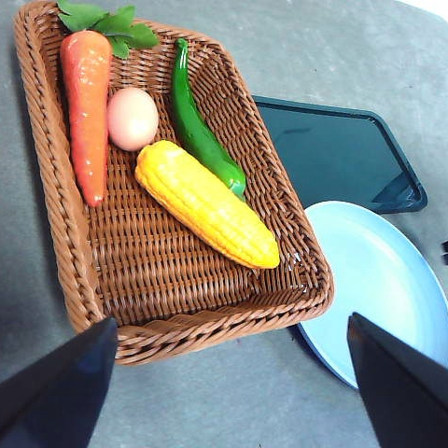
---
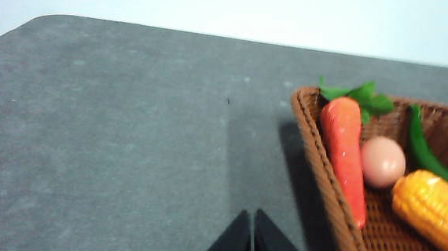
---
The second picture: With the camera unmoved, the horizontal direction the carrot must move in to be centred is left.
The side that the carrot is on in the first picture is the left.
